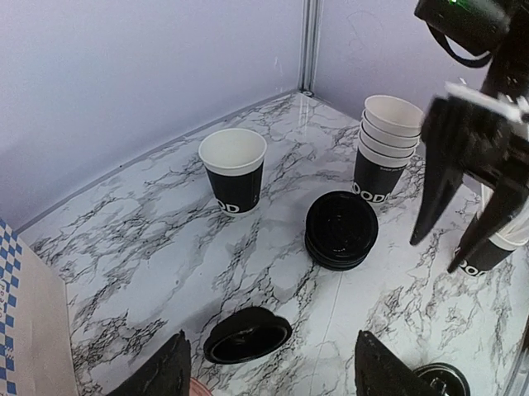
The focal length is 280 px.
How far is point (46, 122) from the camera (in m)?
0.365
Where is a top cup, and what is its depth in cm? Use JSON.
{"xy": [392, 115], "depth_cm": 33.4}
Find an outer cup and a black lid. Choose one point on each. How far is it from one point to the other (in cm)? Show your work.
Outer cup: pixel (232, 153), depth ≈ 37.0 cm
Black lid: pixel (342, 224), depth ≈ 34.0 cm
Offset in the image plane ≈ 17.0 cm
Depth offset = 37.0 − 34.0 = 3.0 cm
Distance = √(offset in the image plane² + depth offset²) = √(17.0² + 3.0²) = 17.3 cm
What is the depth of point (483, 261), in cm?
29.5
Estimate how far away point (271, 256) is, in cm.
37.2
